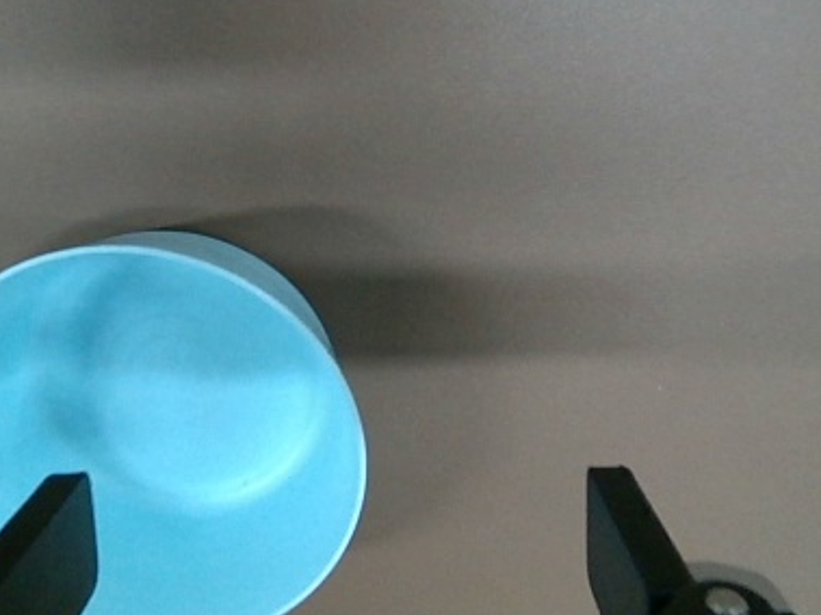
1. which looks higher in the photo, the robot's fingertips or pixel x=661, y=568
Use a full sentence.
The robot's fingertips are higher in the photo.
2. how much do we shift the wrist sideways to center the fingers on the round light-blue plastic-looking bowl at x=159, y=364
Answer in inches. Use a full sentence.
The left/right gap between the gripper fingers and the round light-blue plastic-looking bowl at x=159, y=364 measures 2.4 inches left.
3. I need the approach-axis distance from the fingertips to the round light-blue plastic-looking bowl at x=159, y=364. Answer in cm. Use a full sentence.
The forward distance from the fingertips along the gripper's axis to the round light-blue plastic-looking bowl at x=159, y=364 is 9.0 centimeters.
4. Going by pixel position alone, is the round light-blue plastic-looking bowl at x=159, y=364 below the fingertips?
No.
